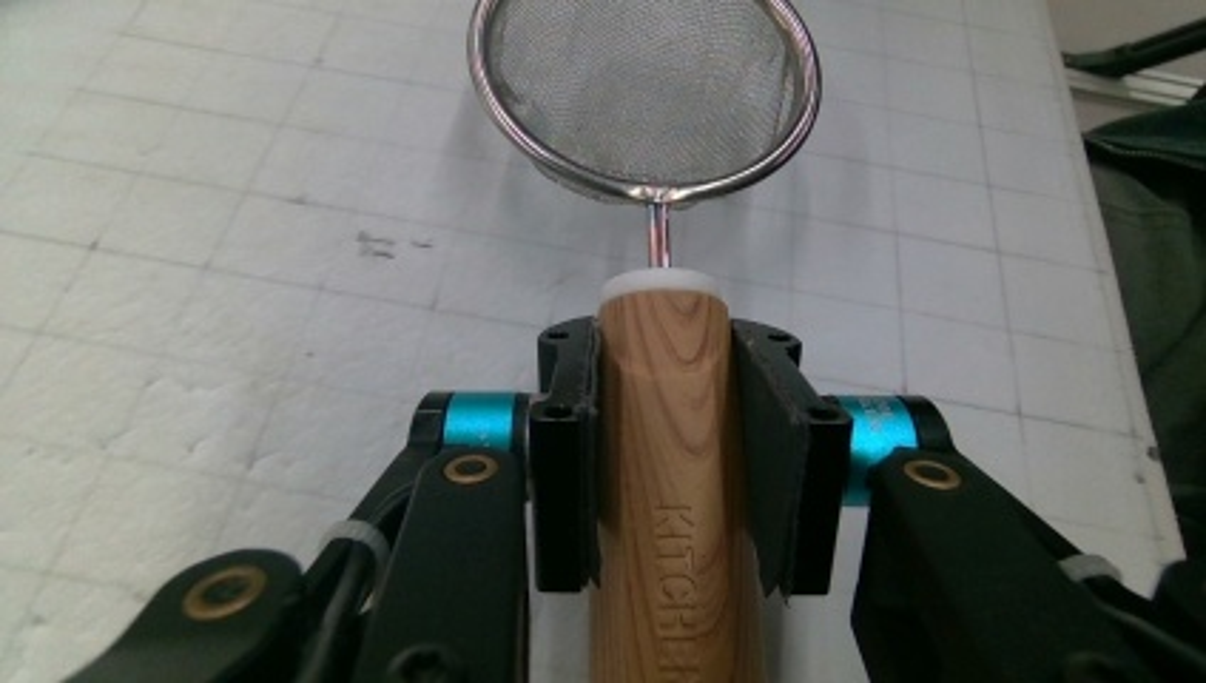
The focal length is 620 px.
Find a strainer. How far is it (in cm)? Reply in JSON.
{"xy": [649, 95], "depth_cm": 11.5}
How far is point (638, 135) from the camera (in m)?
0.110
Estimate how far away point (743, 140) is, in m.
0.106
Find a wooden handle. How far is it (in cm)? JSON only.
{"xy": [675, 633], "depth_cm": 6.9}
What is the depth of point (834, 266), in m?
0.135
